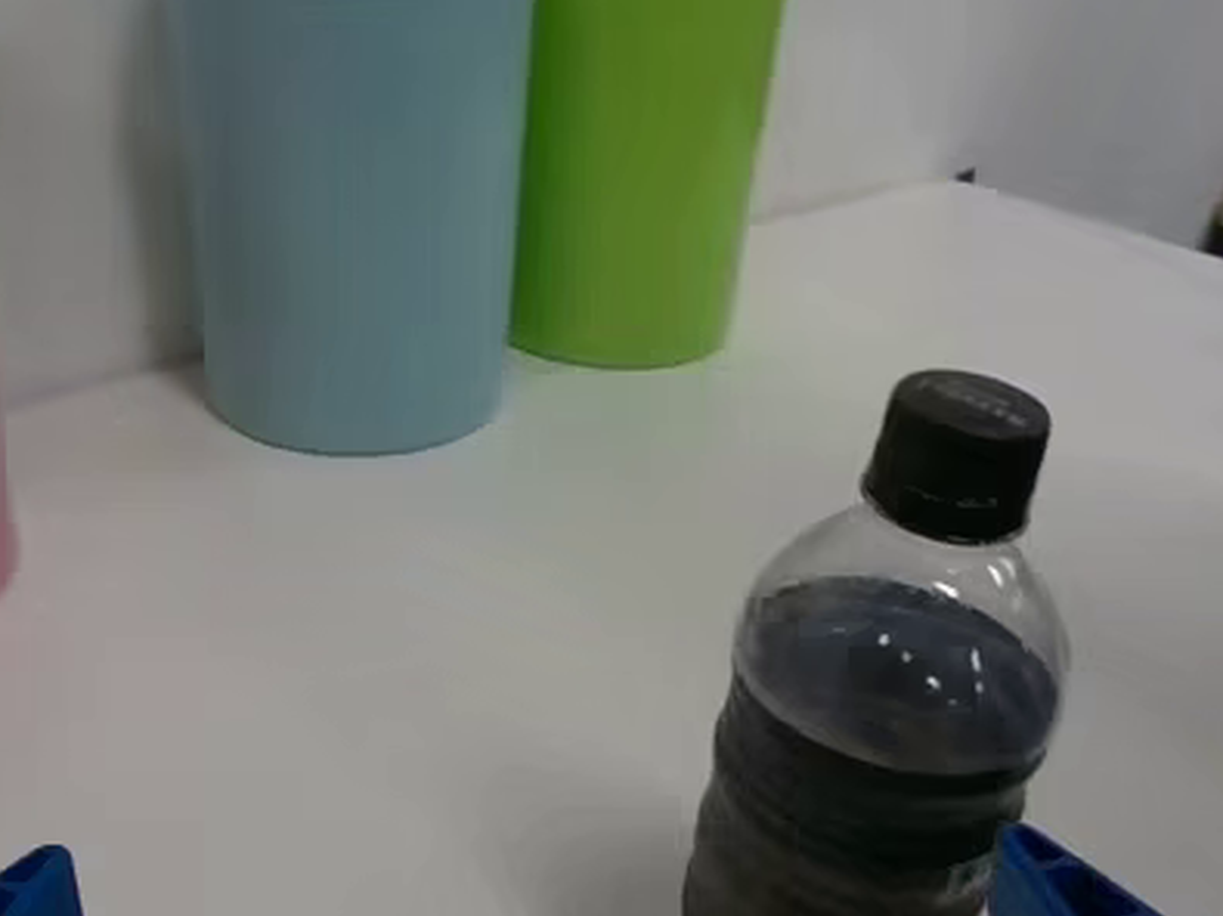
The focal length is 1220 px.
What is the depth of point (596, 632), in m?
0.464
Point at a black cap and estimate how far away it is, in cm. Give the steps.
Location: (952, 456)
Opposite edges: (880, 434), (1035, 479)
Size in pixels = √((1035 − 880)² + (479 − 434)²) = 161 px
Physical size ≈ 2.9 cm
Distance = focal length × physical size ÷ size in pixels = 1220 × 2.9 ÷ 161 = 22.0 cm
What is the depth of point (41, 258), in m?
0.566
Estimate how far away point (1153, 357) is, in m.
0.731
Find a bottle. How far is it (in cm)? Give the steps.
Location: (874, 731)
Opposite edges: (723, 713), (1029, 778)
Size in pixels = √((1029 − 723)² + (778 − 713)²) = 313 px
Physical size ≈ 6.3 cm
Distance = focal length × physical size ÷ size in pixels = 1220 × 6.3 ÷ 313 = 24.6 cm
